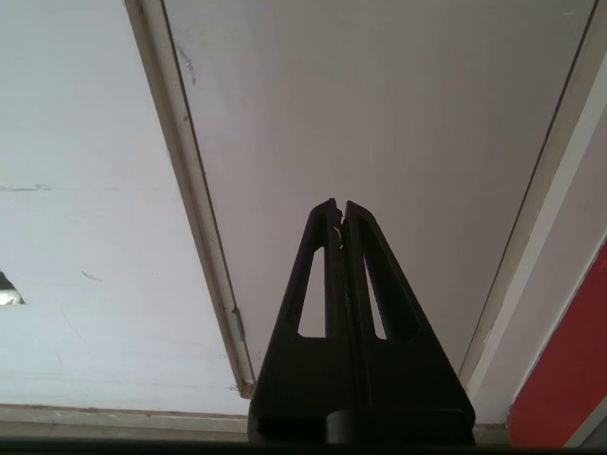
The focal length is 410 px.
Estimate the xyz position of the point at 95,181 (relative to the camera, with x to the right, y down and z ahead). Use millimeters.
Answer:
(-319, -71, 638)

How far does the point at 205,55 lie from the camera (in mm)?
536

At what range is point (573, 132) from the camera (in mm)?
559

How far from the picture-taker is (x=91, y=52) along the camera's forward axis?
51.6cm

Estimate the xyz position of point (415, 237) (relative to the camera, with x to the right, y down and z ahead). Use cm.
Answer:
(19.0, 1.8, 70.4)

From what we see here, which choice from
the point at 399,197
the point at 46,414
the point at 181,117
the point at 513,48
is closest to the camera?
the point at 513,48

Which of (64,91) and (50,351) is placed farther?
(50,351)

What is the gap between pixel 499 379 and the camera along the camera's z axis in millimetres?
901

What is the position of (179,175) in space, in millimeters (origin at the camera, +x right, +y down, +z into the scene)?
(-188, -79, 633)

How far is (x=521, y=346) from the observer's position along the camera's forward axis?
2.692 ft

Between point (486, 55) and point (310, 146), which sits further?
point (310, 146)

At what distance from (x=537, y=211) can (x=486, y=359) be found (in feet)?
1.250

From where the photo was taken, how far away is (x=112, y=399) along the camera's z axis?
3.573ft

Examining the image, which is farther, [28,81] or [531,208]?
[531,208]

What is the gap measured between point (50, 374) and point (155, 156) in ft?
2.491

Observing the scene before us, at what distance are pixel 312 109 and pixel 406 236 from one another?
0.895ft

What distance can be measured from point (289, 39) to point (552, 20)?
311mm

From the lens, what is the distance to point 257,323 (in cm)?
88.5

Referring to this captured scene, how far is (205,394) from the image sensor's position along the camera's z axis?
1.039 m

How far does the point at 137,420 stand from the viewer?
1130 mm

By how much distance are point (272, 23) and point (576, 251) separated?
0.570m

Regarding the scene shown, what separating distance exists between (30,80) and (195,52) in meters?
0.221

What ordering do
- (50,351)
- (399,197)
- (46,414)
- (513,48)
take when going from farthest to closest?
(46,414)
(50,351)
(399,197)
(513,48)
